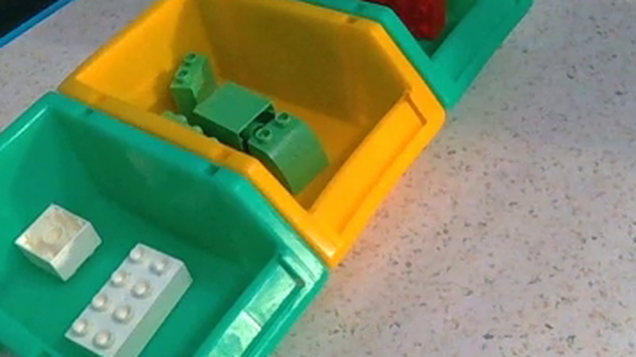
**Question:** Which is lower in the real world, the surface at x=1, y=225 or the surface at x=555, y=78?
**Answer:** The surface at x=555, y=78 is lower.

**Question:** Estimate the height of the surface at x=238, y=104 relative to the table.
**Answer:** Its height is 3.6 cm.

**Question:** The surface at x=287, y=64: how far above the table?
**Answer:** Its height is 3.5 cm.

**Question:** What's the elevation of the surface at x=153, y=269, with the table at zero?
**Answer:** It's 2.5 cm up.

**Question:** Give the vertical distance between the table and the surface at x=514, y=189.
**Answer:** It's 0.0 cm up.

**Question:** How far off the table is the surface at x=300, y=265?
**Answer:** Its height is 4.1 cm.

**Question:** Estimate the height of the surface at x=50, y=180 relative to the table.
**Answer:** Its height is 3.9 cm.

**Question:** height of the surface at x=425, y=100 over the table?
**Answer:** It's 4.3 cm up.

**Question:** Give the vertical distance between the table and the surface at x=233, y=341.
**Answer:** It's 4.0 cm up.

